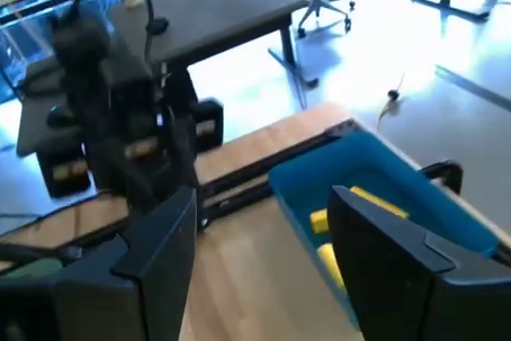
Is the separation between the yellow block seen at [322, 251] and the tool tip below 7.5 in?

no

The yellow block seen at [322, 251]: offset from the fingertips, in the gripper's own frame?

4.3 in right / 9.9 in down / 11.9 in forward

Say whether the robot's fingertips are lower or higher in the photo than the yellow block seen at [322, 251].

higher

